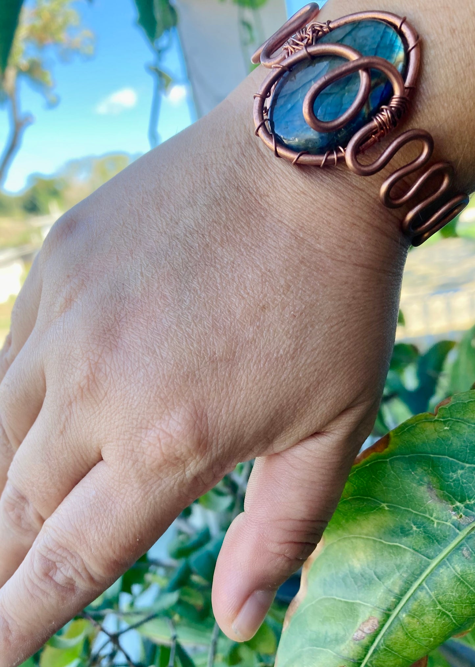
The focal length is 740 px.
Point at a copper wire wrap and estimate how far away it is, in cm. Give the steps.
Position in the image: (374, 130)
Edges: (284, 25), (448, 220)
Apparent size = √((448 - 284)² + (220 - 25)²) = 255 px
True size ≈ 6.4 cm
Distance = focal length × true size / apparent size = 740 × 6.4 / 255 = 18.6 cm
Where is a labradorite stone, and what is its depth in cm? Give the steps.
Position in the image: (335, 91)
Edges: (279, 142), (394, 30)
Apparent size = √((394 - 279)² + (142 - 30)²) = 161 px
True size ≈ 4.0 cm
Distance = focal length × true size / apparent size = 740 × 4.0 / 161 = 18.4 cm
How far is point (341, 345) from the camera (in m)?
0.192
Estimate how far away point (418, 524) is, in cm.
19.0
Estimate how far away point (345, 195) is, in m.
0.191
